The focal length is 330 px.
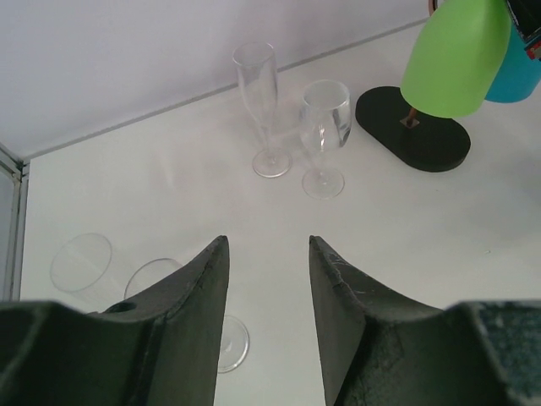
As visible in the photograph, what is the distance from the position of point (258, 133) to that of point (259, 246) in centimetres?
24.1

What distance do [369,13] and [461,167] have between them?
434mm

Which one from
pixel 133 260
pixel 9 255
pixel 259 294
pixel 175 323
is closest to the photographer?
pixel 175 323

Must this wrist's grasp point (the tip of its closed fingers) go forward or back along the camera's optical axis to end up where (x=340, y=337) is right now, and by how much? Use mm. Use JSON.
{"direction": "back", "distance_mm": 68}

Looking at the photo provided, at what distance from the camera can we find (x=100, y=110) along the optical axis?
67.9 centimetres

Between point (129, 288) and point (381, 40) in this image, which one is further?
point (381, 40)

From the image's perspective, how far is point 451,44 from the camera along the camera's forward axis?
0.273 metres

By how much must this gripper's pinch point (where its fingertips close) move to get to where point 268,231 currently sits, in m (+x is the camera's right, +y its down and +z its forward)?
(-0.005, 0.024, 0.360)

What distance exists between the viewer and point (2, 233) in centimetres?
58.9

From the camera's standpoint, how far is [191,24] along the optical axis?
2.024 ft

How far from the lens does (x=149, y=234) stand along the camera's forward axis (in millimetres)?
534

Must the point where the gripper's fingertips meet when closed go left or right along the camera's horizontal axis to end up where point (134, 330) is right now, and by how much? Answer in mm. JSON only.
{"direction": "left", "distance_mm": 18}

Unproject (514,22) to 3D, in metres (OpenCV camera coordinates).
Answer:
(0.177, -0.133, 0.239)

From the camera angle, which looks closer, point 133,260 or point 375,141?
point 133,260

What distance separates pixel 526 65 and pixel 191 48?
21.81 inches

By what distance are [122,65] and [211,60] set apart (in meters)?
0.174

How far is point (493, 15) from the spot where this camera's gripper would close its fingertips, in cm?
26.0

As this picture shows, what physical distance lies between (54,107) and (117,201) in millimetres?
247

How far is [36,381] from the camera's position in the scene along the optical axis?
0.109ft

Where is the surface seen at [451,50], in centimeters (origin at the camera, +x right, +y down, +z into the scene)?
(15.1, -12.9, 27.5)

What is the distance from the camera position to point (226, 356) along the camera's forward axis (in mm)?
415

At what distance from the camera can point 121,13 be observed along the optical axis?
560mm

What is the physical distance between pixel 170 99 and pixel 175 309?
726 millimetres

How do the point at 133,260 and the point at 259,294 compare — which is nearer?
the point at 259,294

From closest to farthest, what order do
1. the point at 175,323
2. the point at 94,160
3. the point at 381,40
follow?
the point at 175,323 < the point at 94,160 < the point at 381,40

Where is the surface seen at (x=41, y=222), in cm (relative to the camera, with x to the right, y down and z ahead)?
(-41.0, 3.3, 57.7)

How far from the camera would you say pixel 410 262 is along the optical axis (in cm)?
45.5
